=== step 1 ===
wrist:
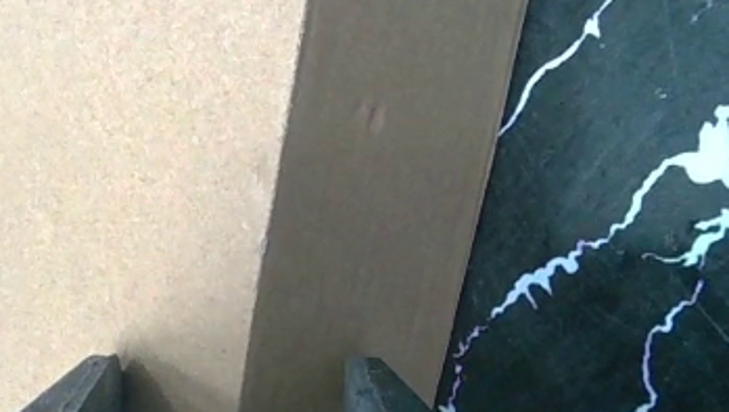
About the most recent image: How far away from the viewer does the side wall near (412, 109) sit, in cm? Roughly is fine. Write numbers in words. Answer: Fourteen centimetres
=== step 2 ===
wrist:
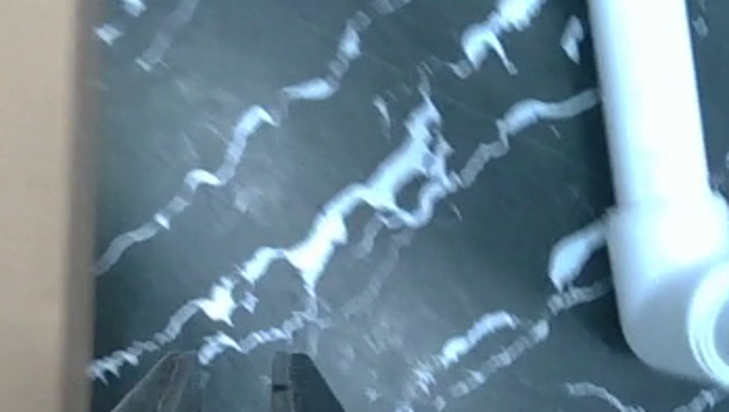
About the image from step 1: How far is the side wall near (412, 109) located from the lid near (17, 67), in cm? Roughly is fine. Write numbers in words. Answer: Seven centimetres
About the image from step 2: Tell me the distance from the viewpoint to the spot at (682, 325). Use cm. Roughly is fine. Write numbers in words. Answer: Twenty-four centimetres
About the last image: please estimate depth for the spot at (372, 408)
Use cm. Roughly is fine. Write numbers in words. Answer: Twenty-seven centimetres
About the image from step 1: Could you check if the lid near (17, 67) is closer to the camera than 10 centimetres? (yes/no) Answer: No
